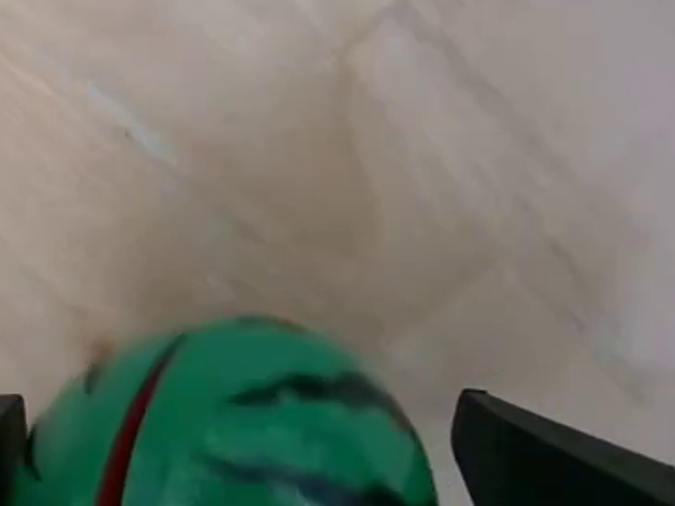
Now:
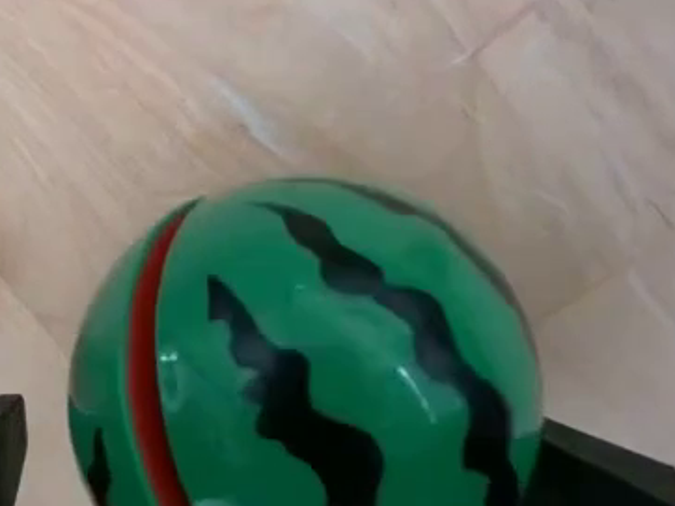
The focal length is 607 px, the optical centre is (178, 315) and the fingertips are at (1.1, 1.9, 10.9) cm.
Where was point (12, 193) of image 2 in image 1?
out of view
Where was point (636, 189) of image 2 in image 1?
[500, 181]
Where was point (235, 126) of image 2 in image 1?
[122, 136]
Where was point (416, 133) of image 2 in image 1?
[294, 134]
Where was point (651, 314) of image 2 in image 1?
[528, 303]
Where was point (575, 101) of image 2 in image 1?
[438, 100]
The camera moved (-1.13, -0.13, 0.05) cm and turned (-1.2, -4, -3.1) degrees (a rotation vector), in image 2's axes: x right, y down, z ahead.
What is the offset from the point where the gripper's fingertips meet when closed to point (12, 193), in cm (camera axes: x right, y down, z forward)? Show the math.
In image 1: out of view, so can't triangulate
Depth by eye ≈ 12.3 cm
Right of the camera = (x − centre x) × depth ÷ focal length = (12 − 178) × 12.3 ÷ 607 = -3.4 cm
Down from the camera = (y − centre y) × depth ÷ focal length = (193 − 315) × 12.3 ÷ 607 = -2.5 cm
From the fingertips = (right, down, depth) − fingertips = (-3.4, -2.5, 12.3) − (1.1, 1.9, 10.9) = (-4.5, -4.4, 1.4) cm
Between the fingers? no
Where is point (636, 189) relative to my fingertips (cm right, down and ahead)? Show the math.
In image 1: (500, 181)
Lens distortion: small
With the camera's turn undone = (500, 181) rotated by (1.2, 4, 3.1) degrees = (566, 181)
Disparity in x = 566 − 636 = -70 px
Pixels from centre = 566 − 178 = 388 px
Depth = (focal length × move right − pixels from centre × move ahead) ÷ disparity = (607 × (-1.13) − 388 × 0.05) ÷ (-70) = (-685.91 − 19.4) ÷ (-70) = -705.31 ÷ (-70) = 10.1 cm
Right of the camera = (x − centre x) × depth ÷ focal length = (636 − 178) × 10.1 ÷ 607 = 7.6 cm
Down from the camera = (y − centre y) × depth ÷ focal length = (189 − 315) × 10.1 ÷ 607 = -2.1 cm
From the fingertips = (right, down, depth) − fingertips = (7.6, -2.1, 10.1) − (1.1, 1.9, 10.9) = (6.5, -4.0, -0.8) cm
Between the fingers? no
